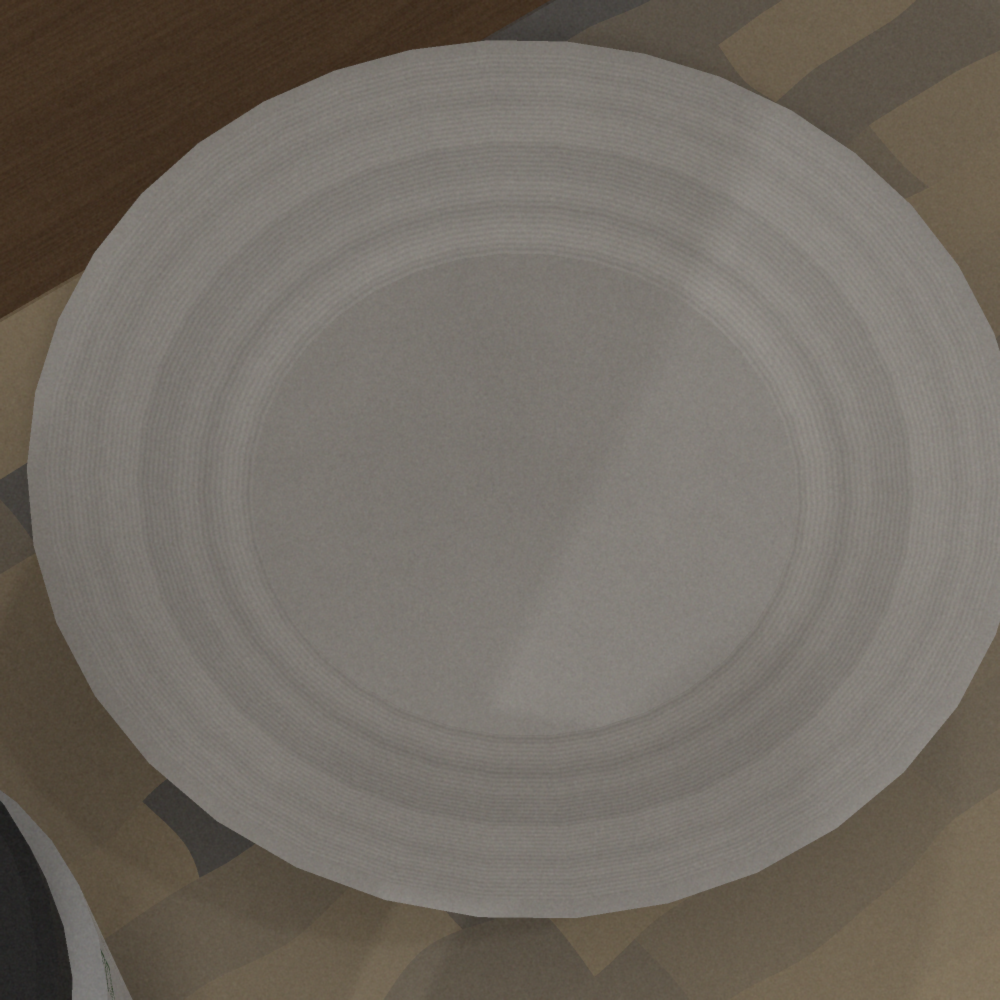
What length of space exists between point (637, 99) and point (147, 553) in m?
0.14

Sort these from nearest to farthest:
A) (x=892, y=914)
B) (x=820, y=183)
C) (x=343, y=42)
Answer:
(x=892, y=914) < (x=820, y=183) < (x=343, y=42)

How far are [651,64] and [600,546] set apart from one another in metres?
0.10

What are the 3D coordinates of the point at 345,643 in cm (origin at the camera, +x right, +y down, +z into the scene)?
(-2.8, 2.6, 42.5)

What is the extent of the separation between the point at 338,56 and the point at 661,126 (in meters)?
1.23

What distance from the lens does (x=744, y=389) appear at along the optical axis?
0.45 metres

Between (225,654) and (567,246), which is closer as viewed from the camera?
(225,654)

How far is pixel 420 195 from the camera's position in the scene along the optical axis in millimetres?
464

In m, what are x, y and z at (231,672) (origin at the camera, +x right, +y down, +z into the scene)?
(-0.048, 0.031, 0.414)

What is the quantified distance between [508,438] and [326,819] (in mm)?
89

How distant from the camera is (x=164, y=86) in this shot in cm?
164.4

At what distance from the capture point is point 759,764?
1.330ft

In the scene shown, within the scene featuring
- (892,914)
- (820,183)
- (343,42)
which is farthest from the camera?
(343,42)

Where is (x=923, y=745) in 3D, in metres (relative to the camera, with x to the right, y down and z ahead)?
(0.073, 0.042, 0.399)

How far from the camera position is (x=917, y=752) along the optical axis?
0.40 m

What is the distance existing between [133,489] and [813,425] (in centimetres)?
13.0

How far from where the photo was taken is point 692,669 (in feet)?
1.39

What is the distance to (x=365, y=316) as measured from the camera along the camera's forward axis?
0.46 meters

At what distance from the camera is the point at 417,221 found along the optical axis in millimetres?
464

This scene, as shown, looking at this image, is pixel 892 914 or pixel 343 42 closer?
pixel 892 914

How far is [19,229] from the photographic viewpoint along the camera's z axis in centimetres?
158.6

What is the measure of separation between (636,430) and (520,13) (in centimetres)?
127.9
